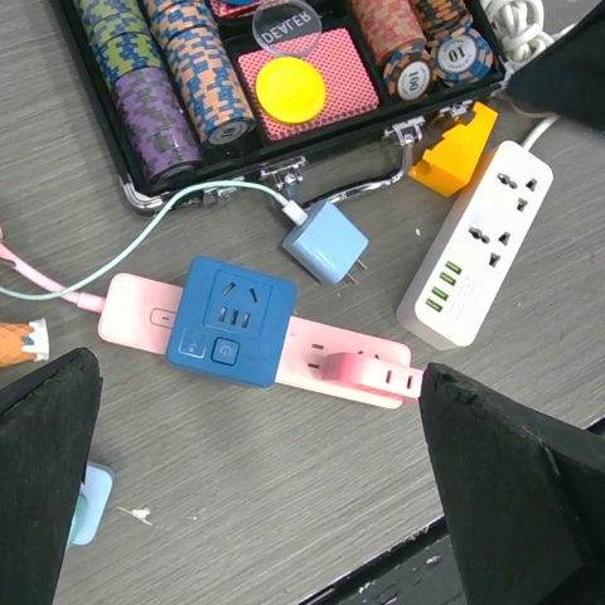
Question: I need to center on the pink power strip at [344, 364]. Shift left or right?
Answer: right

Question: How far should I advance the hand so its fingertips are level with the pink power strip at [344, 364] in cm? Round it.
Answer: about 9 cm

